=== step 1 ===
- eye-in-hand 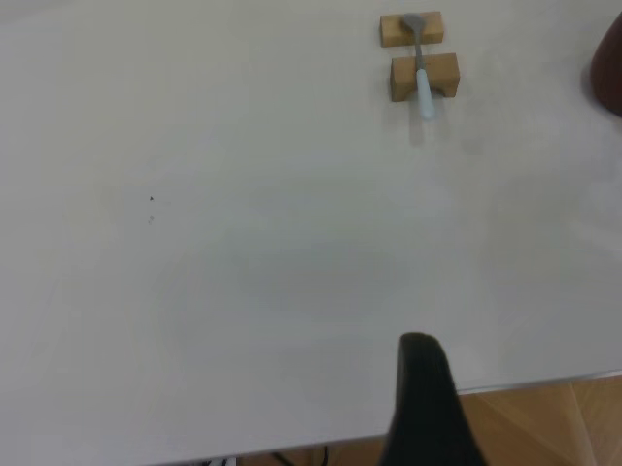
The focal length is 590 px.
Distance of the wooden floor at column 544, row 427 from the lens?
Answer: 1.346 meters
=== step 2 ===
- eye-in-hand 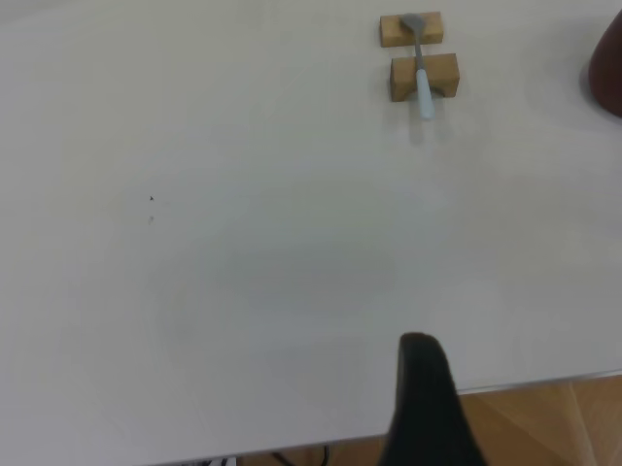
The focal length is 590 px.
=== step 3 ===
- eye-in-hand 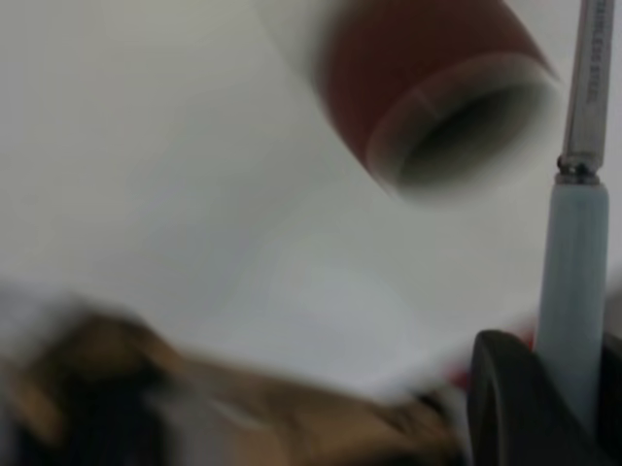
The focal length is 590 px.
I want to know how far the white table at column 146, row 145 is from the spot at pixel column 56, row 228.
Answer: 0.079 meters
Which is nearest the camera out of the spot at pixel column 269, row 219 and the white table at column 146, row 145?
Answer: the white table at column 146, row 145
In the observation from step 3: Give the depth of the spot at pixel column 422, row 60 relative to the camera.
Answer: 0.236 meters
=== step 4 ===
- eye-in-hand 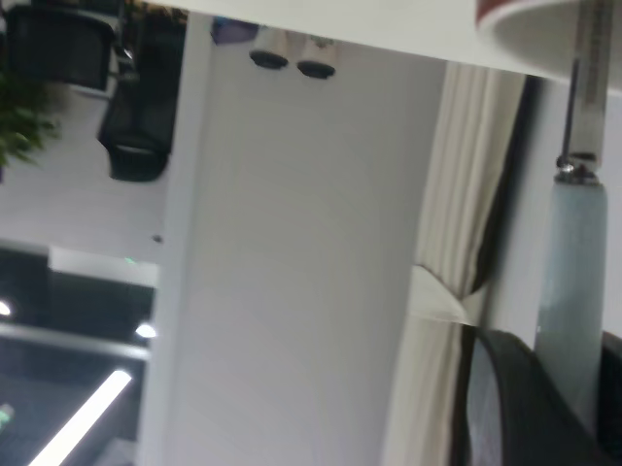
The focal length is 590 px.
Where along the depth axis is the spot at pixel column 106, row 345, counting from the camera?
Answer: 3.450 meters
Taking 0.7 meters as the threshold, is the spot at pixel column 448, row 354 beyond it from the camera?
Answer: yes
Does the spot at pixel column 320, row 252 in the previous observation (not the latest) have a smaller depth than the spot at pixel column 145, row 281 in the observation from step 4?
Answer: yes
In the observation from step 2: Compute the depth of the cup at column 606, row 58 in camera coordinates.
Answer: 0.534 meters
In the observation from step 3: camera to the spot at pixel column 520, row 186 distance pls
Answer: 0.484 meters
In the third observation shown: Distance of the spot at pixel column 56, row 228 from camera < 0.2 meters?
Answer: no
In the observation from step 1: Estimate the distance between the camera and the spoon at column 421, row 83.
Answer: 0.545 meters
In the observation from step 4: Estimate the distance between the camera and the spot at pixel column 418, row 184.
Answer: 1.208 meters
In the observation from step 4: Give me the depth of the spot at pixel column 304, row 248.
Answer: 1.211 meters
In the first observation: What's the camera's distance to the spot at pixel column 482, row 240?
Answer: 0.509 meters
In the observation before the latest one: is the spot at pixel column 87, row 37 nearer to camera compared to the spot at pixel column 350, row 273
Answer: yes
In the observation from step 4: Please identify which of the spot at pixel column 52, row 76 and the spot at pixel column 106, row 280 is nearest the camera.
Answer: the spot at pixel column 52, row 76
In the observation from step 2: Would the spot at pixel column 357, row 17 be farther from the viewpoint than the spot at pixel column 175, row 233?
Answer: yes
